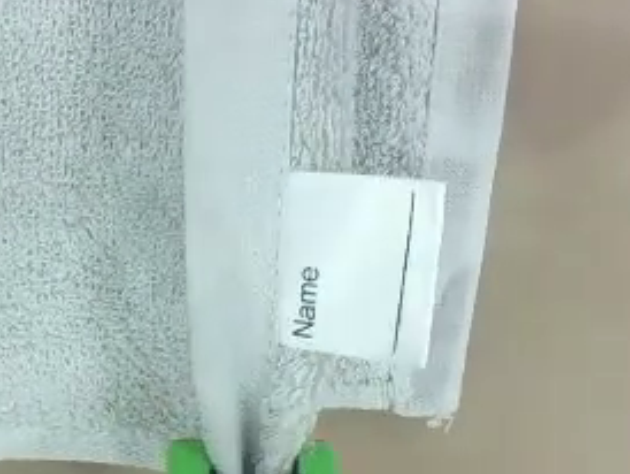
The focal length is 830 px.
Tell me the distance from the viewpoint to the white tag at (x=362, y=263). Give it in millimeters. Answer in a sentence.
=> The range from the camera to the white tag at (x=362, y=263) is 161 mm.
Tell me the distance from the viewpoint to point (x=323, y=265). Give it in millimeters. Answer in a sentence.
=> The range from the camera to point (x=323, y=265) is 158 mm.
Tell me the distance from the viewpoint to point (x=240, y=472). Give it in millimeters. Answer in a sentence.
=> The range from the camera to point (x=240, y=472) is 142 mm.
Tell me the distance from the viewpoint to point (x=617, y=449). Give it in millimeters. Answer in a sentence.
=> The range from the camera to point (x=617, y=449) is 223 mm.
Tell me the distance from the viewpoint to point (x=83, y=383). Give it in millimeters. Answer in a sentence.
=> The range from the camera to point (x=83, y=383) is 178 mm.
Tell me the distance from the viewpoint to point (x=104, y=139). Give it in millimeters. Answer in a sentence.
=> The range from the camera to point (x=104, y=139) is 164 mm.
